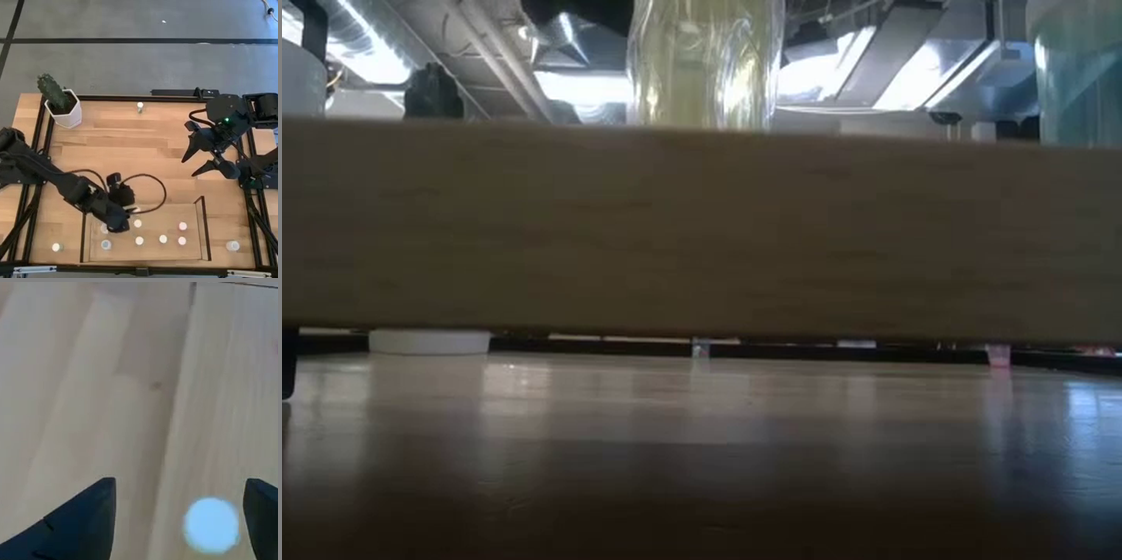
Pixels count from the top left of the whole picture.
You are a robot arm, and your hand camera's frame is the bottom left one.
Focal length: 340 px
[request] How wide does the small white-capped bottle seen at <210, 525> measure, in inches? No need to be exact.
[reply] Approx. 1 in.
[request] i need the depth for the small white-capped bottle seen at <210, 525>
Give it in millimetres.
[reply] Approx. 168 mm.
